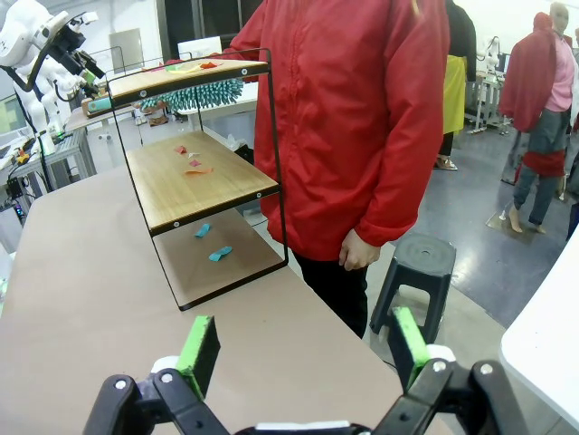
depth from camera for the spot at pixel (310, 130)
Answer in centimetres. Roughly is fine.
55 cm.

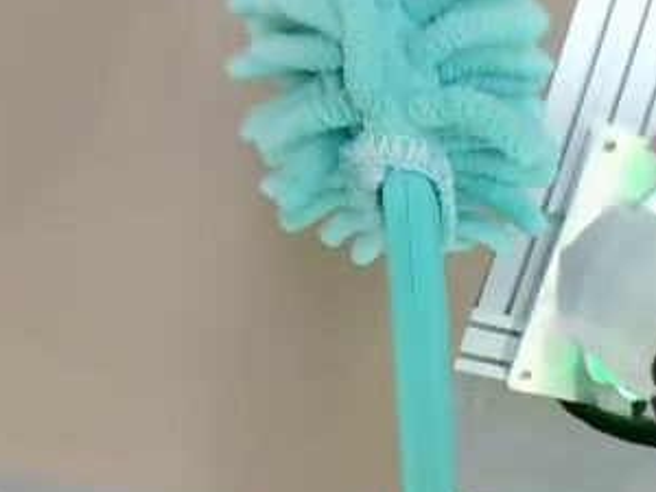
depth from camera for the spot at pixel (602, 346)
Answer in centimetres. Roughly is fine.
58 cm.

